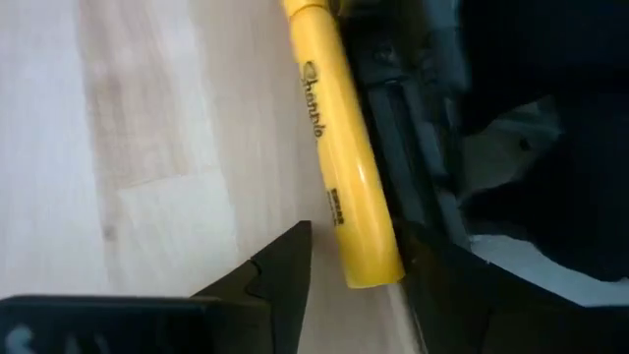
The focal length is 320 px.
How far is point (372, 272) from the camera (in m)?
0.10
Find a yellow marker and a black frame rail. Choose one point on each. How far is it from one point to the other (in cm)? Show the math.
Yellow marker: at (343, 147), depth: about 10.8 cm
Black frame rail: at (413, 147), depth: about 11.5 cm
Offset across the image: about 2.6 cm
Depth offset = 11.5 - 10.8 = 0.7 cm
Distance = sqrt(offset across the image^2 + depth offset^2) = sqrt(2.6^2 + 0.7^2) = 2.7 cm
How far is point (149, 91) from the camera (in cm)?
13.5
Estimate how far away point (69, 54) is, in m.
0.14
